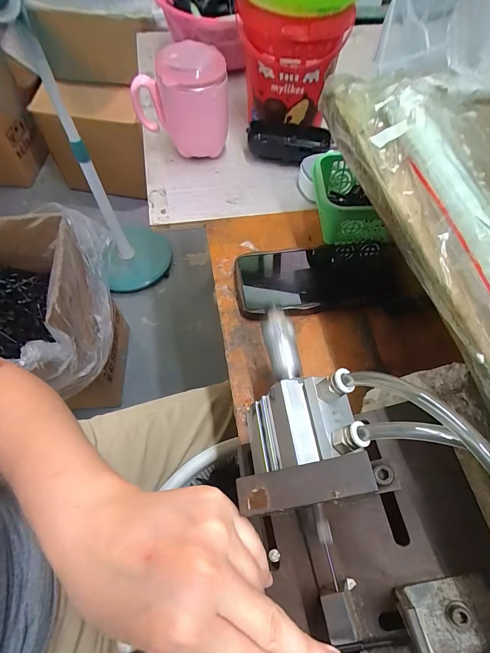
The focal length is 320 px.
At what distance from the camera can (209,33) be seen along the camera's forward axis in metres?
0.538

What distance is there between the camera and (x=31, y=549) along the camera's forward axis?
11.42 inches

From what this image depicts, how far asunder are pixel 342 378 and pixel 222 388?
323mm

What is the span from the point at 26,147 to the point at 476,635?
1976mm

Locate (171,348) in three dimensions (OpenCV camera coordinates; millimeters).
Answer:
(-266, 101, 1216)

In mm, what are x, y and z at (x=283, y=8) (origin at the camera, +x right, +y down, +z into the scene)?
(43, -322, 400)

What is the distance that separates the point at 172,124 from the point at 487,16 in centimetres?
36.8

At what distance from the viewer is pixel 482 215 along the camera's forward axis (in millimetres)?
179

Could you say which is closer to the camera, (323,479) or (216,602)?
(216,602)

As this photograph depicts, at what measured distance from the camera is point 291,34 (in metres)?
0.400

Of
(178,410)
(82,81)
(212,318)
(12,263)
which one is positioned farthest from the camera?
(82,81)

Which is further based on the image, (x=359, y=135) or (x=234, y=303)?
(x=234, y=303)

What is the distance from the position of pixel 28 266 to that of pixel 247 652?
104.7 cm

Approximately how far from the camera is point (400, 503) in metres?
0.188

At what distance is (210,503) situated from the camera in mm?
148

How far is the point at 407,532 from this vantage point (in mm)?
179

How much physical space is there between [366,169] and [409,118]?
39 mm

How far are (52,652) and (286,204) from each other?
542 millimetres

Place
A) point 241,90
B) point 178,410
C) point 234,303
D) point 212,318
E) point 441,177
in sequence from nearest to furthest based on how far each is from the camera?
1. point 441,177
2. point 234,303
3. point 178,410
4. point 241,90
5. point 212,318

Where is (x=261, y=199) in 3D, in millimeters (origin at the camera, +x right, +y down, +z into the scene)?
(23, -146, 429)

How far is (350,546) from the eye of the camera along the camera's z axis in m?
0.182

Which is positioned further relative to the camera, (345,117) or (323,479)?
(345,117)

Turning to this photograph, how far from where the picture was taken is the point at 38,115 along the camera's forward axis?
1412 mm
